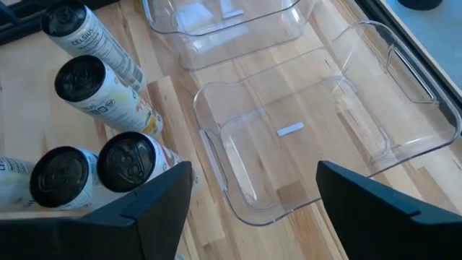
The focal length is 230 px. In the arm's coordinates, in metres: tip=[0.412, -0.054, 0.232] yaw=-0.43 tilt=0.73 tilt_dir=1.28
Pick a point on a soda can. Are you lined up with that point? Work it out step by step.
Soda can: at (133, 159)
Spot straight below the gripper: (262, 201)
Gap right in the picture ≈ -0.110 m
Gap up in the picture ≈ 0.027 m
Picture right, in the arm's axes = (cos(yaw), sin(yaw)) = (cos(-0.43), sin(-0.43)) = (0.909, -0.417)
Picture up, in the arm's axes = (-sin(yaw), cos(yaw)) = (0.417, 0.909)
Move = gap right × picture right + gap up × picture up = -0.110 × (0.909, -0.417) + 0.027 × (0.417, 0.909) = (-0.089, 0.070) m
Target = tip + move = (0.412, -0.054) + (-0.089, 0.070) = (0.323, 0.016) m
Distance to move = √((-0.089)² + 0.070²) = 0.113 m
Lined up (within 0.02 m)? 0.113 ≥ 0.02, so no
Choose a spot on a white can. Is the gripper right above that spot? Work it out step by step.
White can: at (63, 174)
Spot straight below the gripper: (262, 201)
Gap right in the picture ≈ -0.175 m
Gap up in the picture ≈ 0.014 m
Picture right, in the arm's axes = (cos(yaw), sin(yaw)) = (cos(-0.43), sin(-0.43)) = (0.909, -0.417)
Picture up, in the arm's axes = (-sin(yaw), cos(yaw)) = (0.417, 0.909)
Move = gap right × picture right + gap up × picture up = -0.175 × (0.909, -0.417) + 0.014 × (0.417, 0.909) = (-0.153, 0.086) m
Target = tip + move = (0.412, -0.054) + (-0.153, 0.086) = (0.259, 0.032) m
Distance to move = √((-0.153)² + 0.086²) = 0.176 m
Lined up (within 0.02 m)? 0.176 ≥ 0.02, so no
